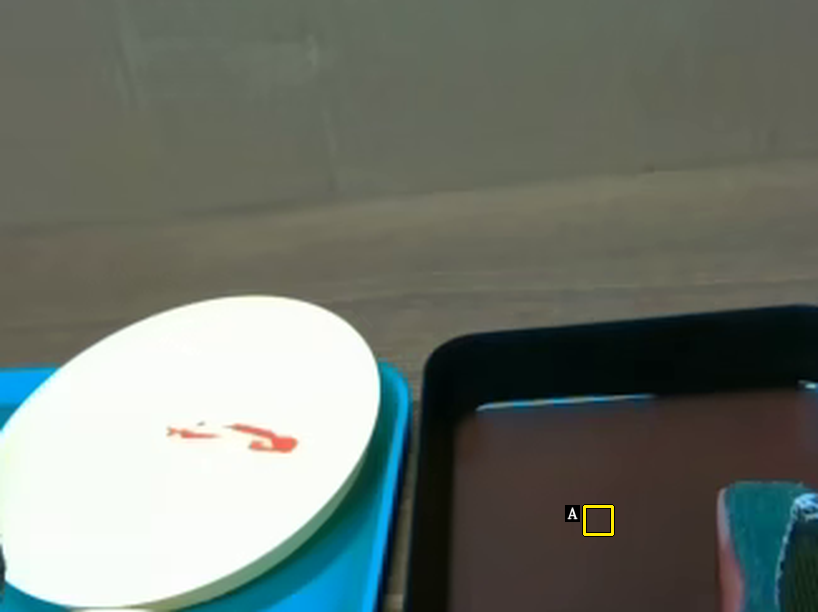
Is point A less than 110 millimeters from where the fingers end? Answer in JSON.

{"value": false}

